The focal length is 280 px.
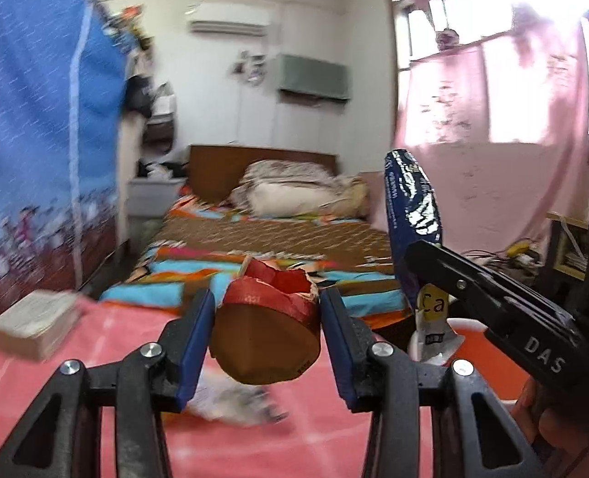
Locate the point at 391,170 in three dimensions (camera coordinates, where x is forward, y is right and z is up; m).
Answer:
(0.188, 0.070, 0.048)

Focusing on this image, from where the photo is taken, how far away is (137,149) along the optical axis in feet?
6.638

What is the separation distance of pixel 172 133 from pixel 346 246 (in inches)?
72.38

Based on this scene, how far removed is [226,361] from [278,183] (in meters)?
1.998

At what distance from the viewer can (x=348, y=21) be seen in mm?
2327

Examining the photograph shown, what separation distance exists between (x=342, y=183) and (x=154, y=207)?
1.518 meters

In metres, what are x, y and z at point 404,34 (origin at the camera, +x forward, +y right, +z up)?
(1.638, 0.911, 1.559)

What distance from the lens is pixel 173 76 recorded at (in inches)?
83.93

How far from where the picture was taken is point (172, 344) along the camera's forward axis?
77mm

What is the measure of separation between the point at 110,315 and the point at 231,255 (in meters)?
0.711

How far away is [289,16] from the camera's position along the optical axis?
226.4 centimetres

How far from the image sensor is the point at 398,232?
6.36 inches

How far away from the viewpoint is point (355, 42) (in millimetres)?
2271

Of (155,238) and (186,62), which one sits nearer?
(155,238)

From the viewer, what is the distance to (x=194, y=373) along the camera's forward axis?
0.077m

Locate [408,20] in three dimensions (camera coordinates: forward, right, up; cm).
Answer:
(159.7, 96.8, 169.8)

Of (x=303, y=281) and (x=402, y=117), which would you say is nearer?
(x=303, y=281)

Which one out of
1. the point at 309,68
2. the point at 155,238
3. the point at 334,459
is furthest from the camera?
the point at 309,68

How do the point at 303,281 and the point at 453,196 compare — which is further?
the point at 453,196

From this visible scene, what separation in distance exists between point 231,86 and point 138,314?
2524 mm

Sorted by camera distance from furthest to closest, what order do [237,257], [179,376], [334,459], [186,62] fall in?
[186,62], [237,257], [334,459], [179,376]

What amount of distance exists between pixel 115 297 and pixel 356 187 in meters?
2.048

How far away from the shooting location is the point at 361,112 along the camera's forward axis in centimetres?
231.9
